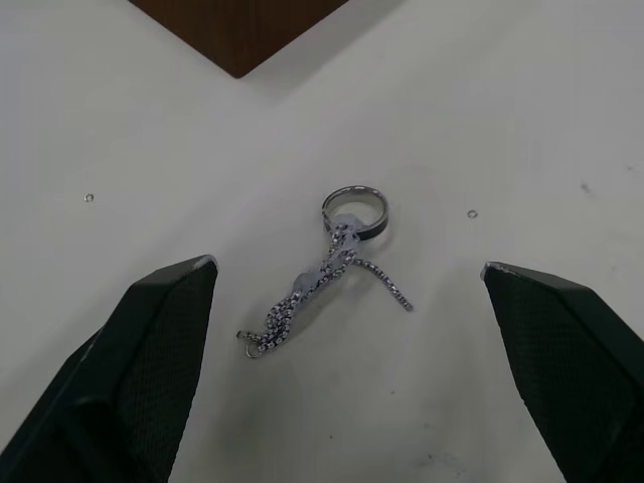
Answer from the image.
**Question:** Say which is nearer to the lens: the surface at (148, 314) or the surface at (58, 332).
**Answer:** the surface at (148, 314)

**Question:** How far from the camera would you say the surface at (423, 340) is? Roughly is fine.
**Answer:** about 5 inches

**Question:** Would you say the surface at (146, 305) sits under 1 inch away from the camera? (Y/N)
**Answer:** N

**Question:** Can you tell how far the surface at (376, 326) is from the camera? Roughly is fine.
**Answer:** about 5 inches

**Question:** Estimate, in the real 3D scene, the distance from the surface at (58, 332) to the surface at (376, 326). Roughly is fine.
**Answer:** about 4 inches

**Question:** Give me the range from the camera to the surface at (289, 337). Roughly is fine.
**Answer:** about 5 inches

